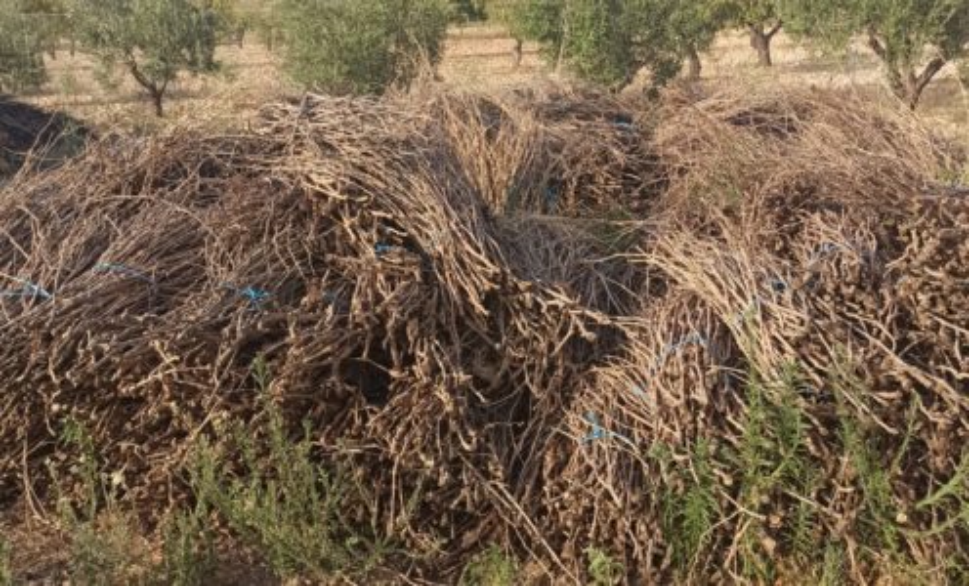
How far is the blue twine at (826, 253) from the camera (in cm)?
399.2
